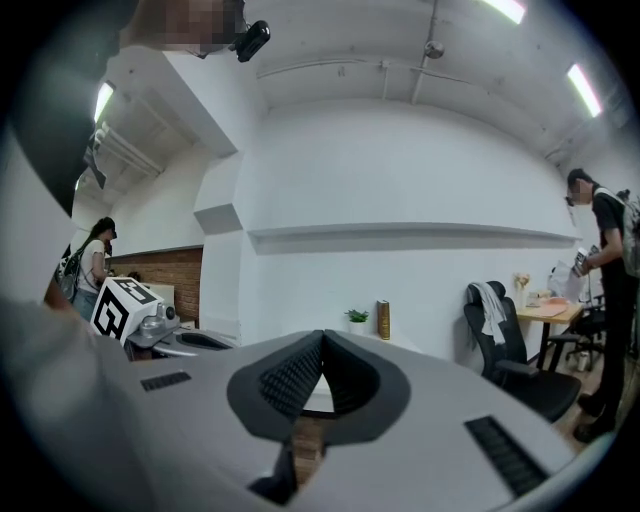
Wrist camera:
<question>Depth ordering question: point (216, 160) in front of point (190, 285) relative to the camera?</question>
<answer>Yep</answer>
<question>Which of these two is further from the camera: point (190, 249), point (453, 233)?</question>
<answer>Point (190, 249)</answer>
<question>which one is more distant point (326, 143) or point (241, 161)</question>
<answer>Point (326, 143)</answer>
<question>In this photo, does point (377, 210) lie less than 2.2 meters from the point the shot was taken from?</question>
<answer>Yep</answer>
